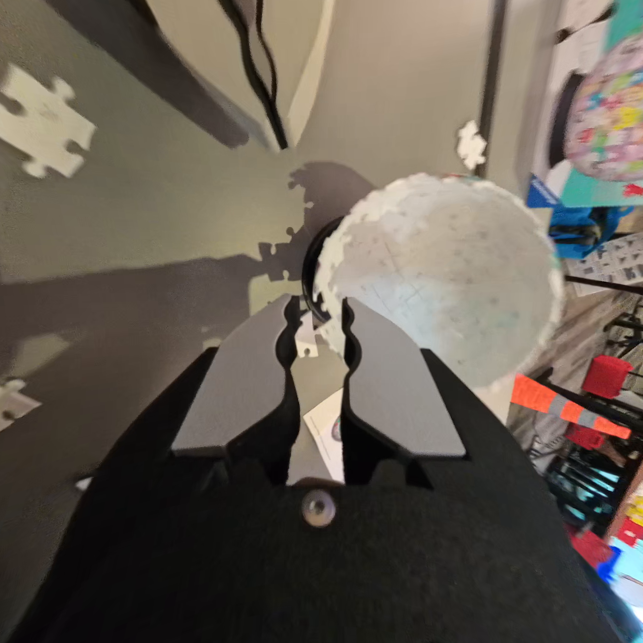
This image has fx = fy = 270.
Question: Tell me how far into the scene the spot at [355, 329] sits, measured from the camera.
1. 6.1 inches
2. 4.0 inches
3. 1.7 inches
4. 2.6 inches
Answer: 2

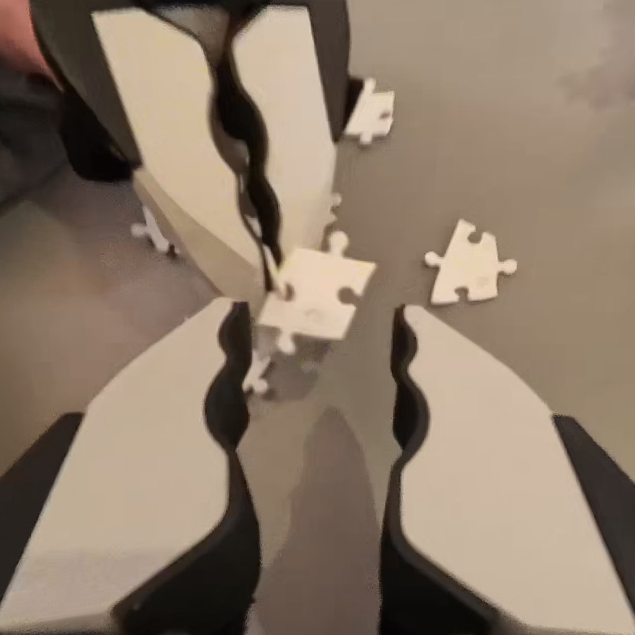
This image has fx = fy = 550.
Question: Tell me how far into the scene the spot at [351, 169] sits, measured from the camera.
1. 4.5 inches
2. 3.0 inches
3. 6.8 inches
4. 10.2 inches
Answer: 4

